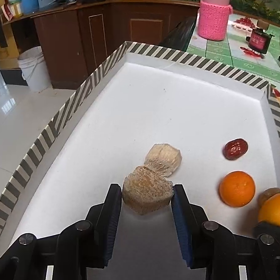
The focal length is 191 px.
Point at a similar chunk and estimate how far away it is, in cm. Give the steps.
Position in the image: (165, 159)
Opposite edges: (149, 150), (178, 167)
Size in the image = sqrt((178 - 149)^2 + (167 - 150)^2) = 34 px
Real size: about 2.7 cm
Distance = focal length * real size / size in the image = 191 * 2.7 / 34 = 15.2 cm
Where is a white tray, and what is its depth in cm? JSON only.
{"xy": [178, 104], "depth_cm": 22.5}
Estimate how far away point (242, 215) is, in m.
0.143
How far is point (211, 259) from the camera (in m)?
0.062
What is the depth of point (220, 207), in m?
0.148
